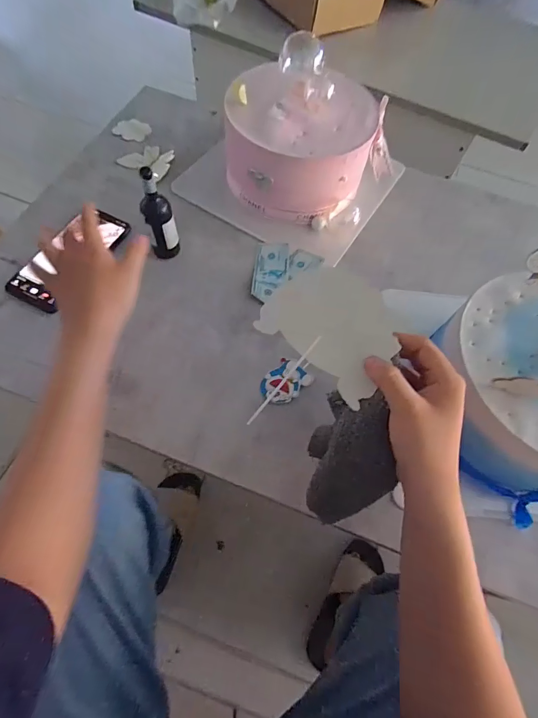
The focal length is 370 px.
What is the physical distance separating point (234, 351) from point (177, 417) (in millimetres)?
99

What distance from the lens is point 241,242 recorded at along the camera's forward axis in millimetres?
500

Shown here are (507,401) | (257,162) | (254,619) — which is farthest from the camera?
(254,619)

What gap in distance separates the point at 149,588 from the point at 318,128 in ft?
1.835

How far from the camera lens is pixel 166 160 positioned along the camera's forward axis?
55.1 cm

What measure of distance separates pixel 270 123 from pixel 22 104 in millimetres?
1929

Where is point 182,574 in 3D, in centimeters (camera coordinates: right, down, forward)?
(-17.3, 42.8, 73.0)

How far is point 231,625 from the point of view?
2.350 ft

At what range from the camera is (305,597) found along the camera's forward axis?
2.442 ft

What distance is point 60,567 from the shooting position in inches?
10.56

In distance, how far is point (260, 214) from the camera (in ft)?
1.704

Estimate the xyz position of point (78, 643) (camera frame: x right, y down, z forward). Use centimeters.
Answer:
(-15.6, 23.3, 30.1)

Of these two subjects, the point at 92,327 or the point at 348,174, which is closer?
the point at 92,327

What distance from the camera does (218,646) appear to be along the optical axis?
0.698 m

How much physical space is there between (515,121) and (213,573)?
4.962ft

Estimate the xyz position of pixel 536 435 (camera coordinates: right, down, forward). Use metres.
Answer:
(0.218, 0.062, 0.300)

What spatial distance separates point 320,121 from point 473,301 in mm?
295

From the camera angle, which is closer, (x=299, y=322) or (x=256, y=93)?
(x=299, y=322)

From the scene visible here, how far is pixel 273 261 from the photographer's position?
1.592 ft

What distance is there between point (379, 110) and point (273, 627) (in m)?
0.894

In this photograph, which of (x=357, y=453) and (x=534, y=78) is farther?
(x=534, y=78)

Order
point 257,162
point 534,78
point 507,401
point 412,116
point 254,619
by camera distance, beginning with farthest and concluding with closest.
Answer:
point 534,78 > point 412,116 > point 254,619 > point 257,162 > point 507,401

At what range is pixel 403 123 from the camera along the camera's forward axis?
0.814 m
